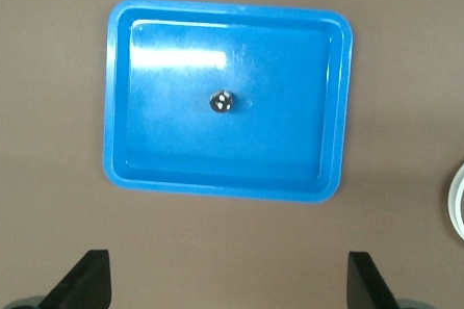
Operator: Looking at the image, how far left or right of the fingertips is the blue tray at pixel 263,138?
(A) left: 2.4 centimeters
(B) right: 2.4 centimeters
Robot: B
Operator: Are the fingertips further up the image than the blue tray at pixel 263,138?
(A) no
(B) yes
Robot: A
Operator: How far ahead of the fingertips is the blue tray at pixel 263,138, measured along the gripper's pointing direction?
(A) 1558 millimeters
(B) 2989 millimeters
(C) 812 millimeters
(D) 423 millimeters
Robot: D
